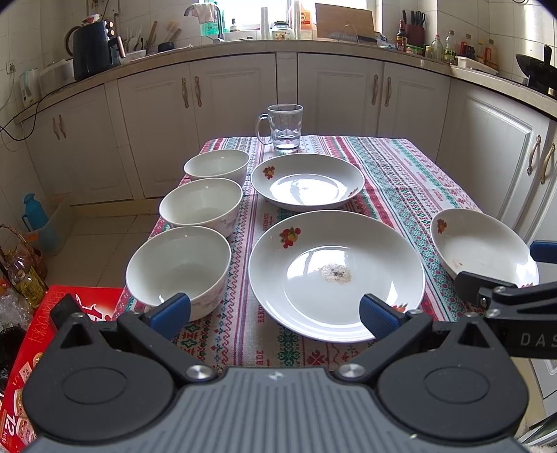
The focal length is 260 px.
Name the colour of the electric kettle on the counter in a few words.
Black
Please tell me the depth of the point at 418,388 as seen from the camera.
The depth is 4.6 cm.
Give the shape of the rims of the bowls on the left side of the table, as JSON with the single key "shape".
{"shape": "round"}
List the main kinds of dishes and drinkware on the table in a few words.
White bowls, white plates, a glass mug
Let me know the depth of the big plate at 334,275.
Roughly 27.4 cm.
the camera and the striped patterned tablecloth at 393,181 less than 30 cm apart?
No
